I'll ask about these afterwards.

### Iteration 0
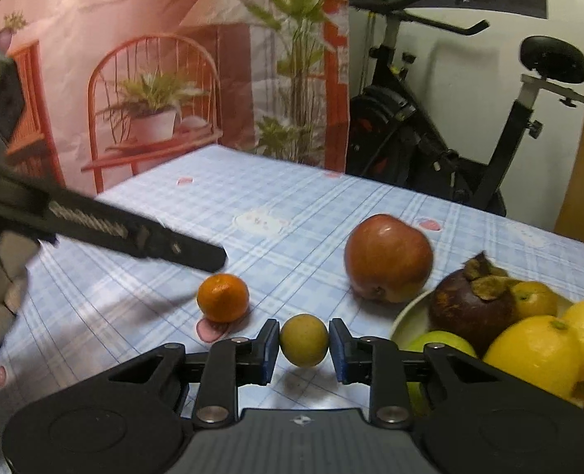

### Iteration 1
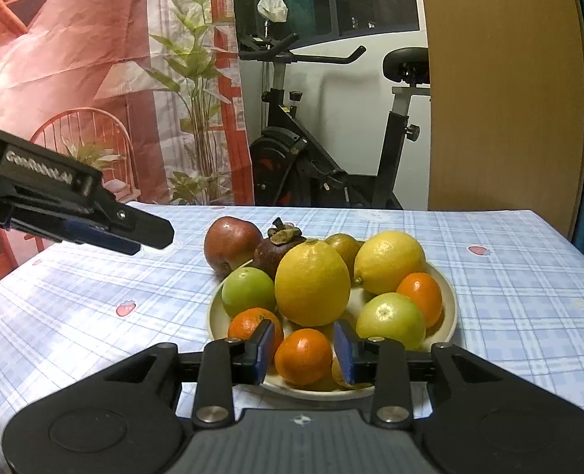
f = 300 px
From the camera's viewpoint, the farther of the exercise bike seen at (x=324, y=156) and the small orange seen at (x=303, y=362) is the exercise bike.
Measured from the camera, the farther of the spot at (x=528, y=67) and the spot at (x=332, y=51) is the spot at (x=332, y=51).
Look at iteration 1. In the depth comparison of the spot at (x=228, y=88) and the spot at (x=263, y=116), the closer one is the spot at (x=228, y=88).
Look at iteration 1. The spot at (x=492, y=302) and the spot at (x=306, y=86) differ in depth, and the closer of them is the spot at (x=492, y=302).
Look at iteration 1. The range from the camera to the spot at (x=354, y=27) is 1285 millimeters.
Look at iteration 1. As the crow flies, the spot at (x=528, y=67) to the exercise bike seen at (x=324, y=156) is 879 millimeters.
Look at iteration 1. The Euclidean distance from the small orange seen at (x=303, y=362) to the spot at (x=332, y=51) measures 1494 millimeters.
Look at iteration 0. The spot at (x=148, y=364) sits 73 millimeters from the camera.
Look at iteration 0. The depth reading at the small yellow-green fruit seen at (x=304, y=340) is 123 millimeters.
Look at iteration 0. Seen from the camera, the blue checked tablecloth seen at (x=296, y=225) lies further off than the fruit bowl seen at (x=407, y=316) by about 152 millimeters.
